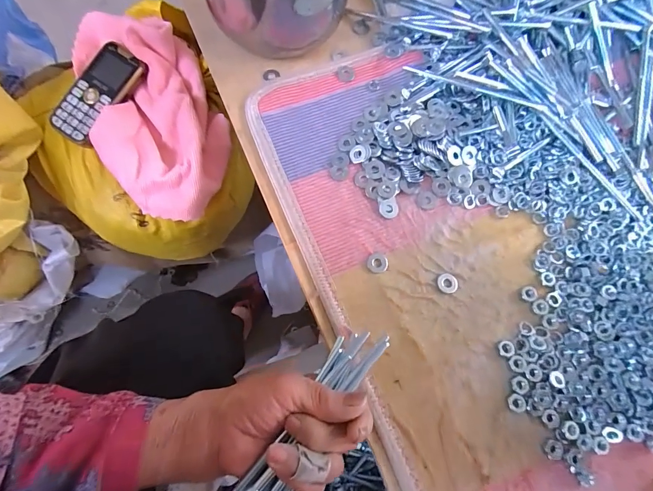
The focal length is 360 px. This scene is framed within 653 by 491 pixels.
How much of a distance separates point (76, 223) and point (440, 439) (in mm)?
529

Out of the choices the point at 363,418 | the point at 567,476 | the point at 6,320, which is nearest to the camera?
the point at 363,418

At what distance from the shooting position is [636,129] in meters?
0.37

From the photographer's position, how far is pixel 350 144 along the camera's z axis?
0.36 metres

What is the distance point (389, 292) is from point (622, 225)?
0.756 ft

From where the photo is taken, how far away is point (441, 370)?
298 mm

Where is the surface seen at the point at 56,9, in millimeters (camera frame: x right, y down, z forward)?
(-987, -863, 1301)

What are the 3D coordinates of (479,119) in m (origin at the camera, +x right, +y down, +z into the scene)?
(0.159, -0.131, 0.370)

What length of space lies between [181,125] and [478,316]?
1.239 ft

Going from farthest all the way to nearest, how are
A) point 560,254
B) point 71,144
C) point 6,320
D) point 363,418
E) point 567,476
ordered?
point 6,320
point 71,144
point 560,254
point 567,476
point 363,418

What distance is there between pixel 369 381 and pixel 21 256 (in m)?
0.52

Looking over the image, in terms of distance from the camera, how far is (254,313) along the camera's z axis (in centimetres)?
73.4

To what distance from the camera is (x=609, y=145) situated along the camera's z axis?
35.8 centimetres

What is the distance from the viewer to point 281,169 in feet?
1.16

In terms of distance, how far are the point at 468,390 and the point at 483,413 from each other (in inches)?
0.76

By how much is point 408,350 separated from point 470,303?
0.07 m

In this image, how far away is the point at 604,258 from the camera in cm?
32.3

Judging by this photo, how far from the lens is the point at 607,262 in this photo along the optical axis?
12.68 inches

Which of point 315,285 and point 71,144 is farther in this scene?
point 71,144

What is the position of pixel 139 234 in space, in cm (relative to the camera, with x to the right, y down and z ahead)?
(-23.4, -1.4, 44.4)

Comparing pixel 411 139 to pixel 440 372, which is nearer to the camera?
pixel 440 372

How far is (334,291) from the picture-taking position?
0.31m
